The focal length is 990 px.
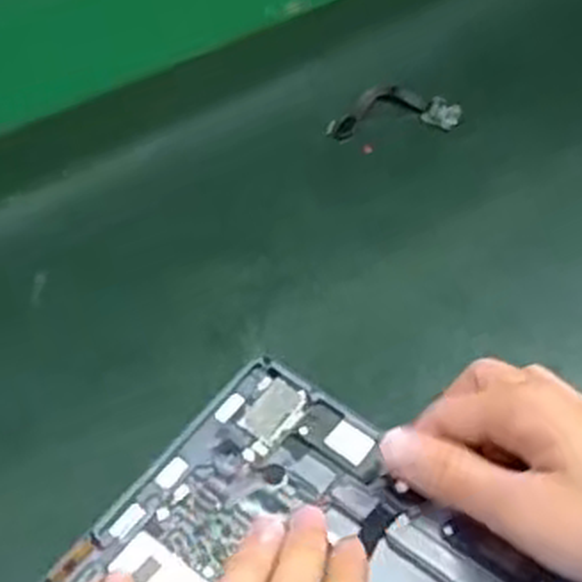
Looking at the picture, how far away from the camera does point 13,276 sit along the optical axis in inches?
18.43

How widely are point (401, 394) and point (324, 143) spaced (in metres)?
0.155

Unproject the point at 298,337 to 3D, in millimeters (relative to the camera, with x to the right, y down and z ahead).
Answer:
(4, 22, 472)

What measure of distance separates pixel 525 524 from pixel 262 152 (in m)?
0.252

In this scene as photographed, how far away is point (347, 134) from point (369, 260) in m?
0.087

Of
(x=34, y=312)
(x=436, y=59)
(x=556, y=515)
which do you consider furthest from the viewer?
(x=436, y=59)

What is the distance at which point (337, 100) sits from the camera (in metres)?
0.563

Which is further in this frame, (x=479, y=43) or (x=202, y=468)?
(x=479, y=43)

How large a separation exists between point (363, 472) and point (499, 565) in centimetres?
6.2

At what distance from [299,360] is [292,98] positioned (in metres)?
0.167

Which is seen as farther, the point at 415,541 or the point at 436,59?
the point at 436,59

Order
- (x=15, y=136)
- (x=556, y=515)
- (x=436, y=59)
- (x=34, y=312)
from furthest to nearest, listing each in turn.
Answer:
(x=436, y=59), (x=15, y=136), (x=34, y=312), (x=556, y=515)

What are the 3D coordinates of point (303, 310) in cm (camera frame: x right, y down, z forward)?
(0.6, 0.9, 48.1)

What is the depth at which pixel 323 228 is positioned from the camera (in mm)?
508

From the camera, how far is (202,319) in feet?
1.555

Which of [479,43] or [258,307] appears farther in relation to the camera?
[479,43]

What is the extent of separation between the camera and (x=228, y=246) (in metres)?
0.495

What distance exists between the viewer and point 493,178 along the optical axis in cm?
54.8

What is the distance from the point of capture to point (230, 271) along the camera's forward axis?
48.8cm

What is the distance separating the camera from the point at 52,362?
456 mm

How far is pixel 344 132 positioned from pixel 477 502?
0.810ft

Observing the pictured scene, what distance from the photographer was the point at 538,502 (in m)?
0.357

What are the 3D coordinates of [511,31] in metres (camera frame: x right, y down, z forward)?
(0.143, -0.168, 0.630)
